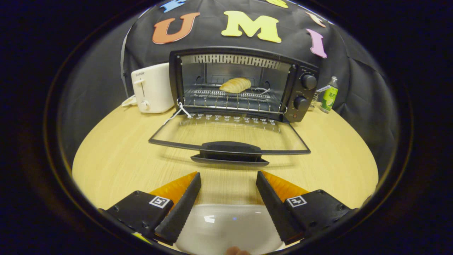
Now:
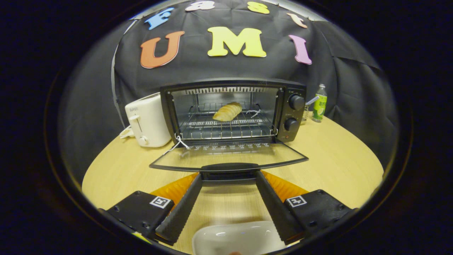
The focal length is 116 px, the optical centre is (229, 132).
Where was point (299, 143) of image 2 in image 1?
[305, 129]
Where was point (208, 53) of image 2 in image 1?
[222, 32]
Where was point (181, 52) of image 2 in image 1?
[195, 30]
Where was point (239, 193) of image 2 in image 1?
[237, 166]
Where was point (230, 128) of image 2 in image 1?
[237, 100]
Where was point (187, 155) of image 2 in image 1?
[188, 123]
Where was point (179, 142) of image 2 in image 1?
[180, 109]
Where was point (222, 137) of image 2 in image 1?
[227, 107]
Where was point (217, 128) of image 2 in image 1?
[222, 98]
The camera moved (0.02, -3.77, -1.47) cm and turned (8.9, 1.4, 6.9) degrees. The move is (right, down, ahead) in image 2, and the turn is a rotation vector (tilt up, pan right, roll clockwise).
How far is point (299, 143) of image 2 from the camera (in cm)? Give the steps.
Same point in image 1: (305, 129)
Lens distortion: too large to triangulate
Depth ≈ 30.4 cm
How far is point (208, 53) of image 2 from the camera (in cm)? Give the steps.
Same point in image 1: (222, 32)
Lens distortion: too large to triangulate
Depth ≈ 49.0 cm
